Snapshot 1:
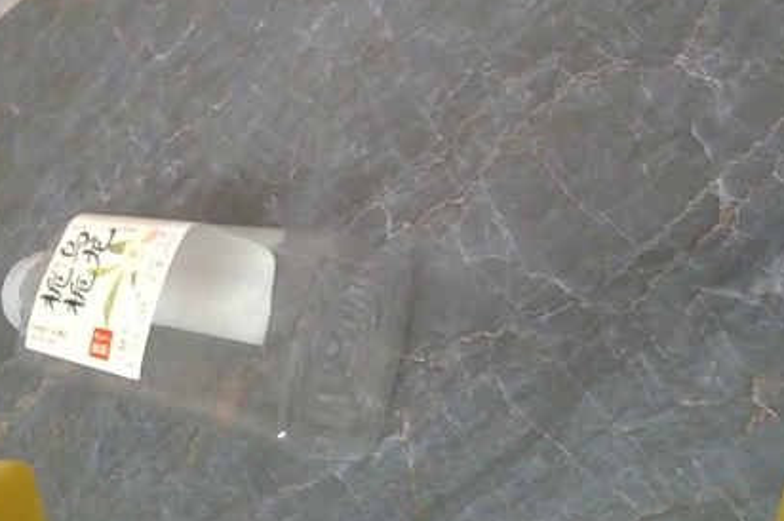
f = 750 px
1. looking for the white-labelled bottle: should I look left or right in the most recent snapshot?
left
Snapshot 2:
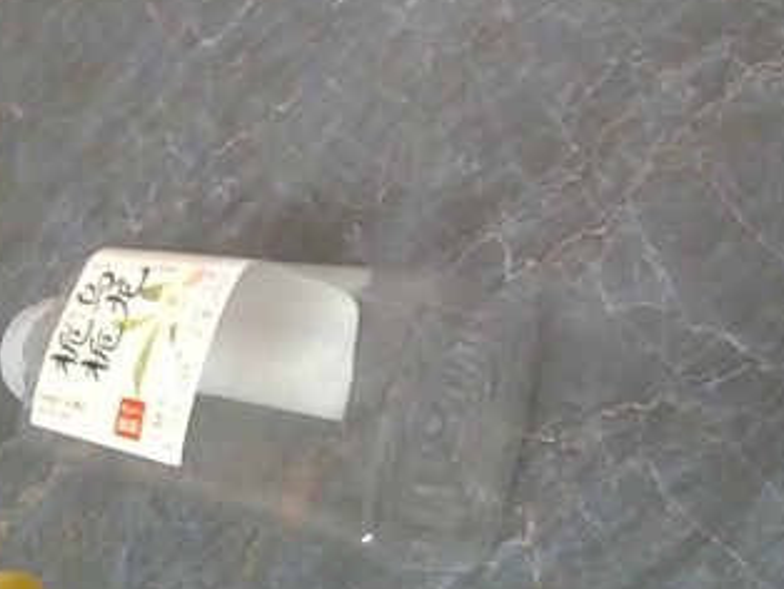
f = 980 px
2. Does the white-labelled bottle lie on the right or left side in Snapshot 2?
left
